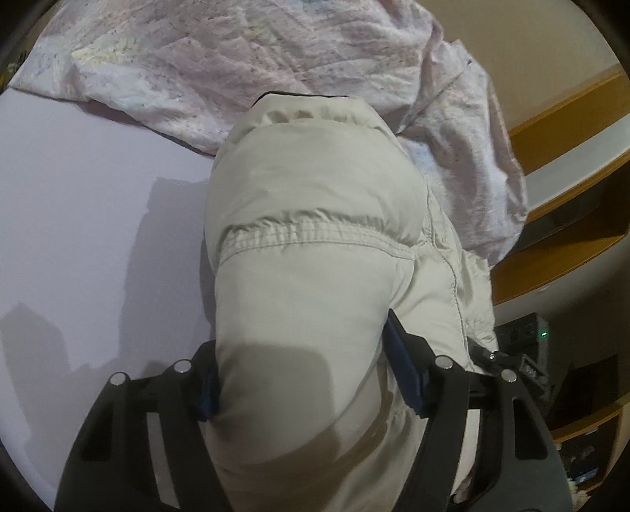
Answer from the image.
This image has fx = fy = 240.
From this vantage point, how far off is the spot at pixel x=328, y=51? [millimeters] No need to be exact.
194
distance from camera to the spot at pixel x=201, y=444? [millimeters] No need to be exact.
43
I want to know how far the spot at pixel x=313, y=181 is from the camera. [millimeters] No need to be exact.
106
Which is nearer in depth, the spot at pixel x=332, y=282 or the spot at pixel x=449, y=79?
spot at pixel x=332, y=282
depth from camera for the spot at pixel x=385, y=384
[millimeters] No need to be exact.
90
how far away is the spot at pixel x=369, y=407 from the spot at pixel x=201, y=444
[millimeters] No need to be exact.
66
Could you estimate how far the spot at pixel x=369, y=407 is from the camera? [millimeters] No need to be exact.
83
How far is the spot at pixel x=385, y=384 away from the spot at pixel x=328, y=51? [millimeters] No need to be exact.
298
